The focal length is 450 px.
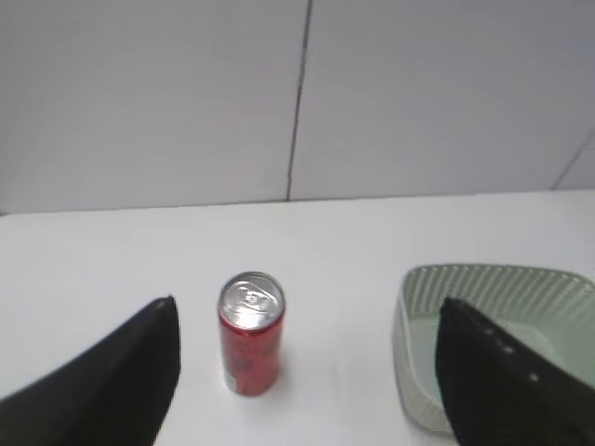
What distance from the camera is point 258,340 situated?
37.2 centimetres

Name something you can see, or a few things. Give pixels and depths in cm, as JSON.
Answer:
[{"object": "red soda can", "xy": [252, 333], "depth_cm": 36.0}]

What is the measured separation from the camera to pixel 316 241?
0.610 m

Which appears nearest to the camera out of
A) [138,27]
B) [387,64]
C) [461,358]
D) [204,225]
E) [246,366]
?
[461,358]

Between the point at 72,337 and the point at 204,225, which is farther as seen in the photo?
the point at 204,225

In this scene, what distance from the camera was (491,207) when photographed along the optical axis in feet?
2.178

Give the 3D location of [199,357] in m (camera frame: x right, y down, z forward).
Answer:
(-0.109, 0.159, 0.495)

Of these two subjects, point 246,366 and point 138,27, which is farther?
point 138,27

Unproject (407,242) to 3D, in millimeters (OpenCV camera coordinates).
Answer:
(144, 44, 612)

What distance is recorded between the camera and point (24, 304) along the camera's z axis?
53.3 cm

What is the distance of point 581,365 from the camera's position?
46.9 cm

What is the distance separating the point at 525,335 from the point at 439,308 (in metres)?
0.100

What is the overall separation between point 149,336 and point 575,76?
2.165ft

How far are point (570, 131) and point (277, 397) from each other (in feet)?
1.810

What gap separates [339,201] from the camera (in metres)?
0.665

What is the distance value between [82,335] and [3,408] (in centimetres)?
49.1

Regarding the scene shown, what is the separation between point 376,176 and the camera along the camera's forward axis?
2.231 ft

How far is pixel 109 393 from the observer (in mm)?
81
